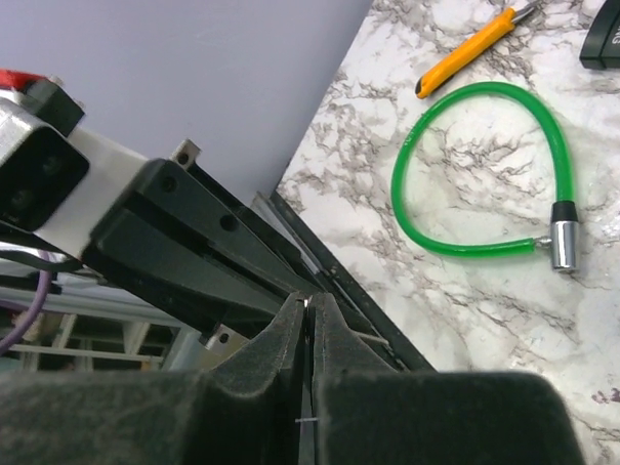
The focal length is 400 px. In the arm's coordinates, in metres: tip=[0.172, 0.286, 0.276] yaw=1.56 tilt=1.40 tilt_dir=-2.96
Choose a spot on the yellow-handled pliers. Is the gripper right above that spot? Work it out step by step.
Yellow-handled pliers: at (441, 74)
Spot straight below the gripper: (583, 366)
Error right in the image ≈ -0.056 m
Error up in the image ≈ 0.336 m
Image right, in the arm's axes = (cos(yaw), sin(yaw)) = (cos(1.56), sin(1.56)) = (0.011, 1.000)
Image up, in the arm's axes = (-sin(yaw), cos(yaw)) = (-1.000, 0.011)
Move = error right × image right + error up × image up = -0.056 × (0.011, 1.000) + 0.336 × (-1.000, 0.011) = (-0.337, -0.052) m
Target = tip + move = (0.172, 0.286) + (-0.337, -0.052) = (-0.165, 0.234) m
Distance to move = √((-0.337)² + (-0.052)²) = 0.341 m
Lined up (within 0.02 m)? 0.341 ≥ 0.02, so no
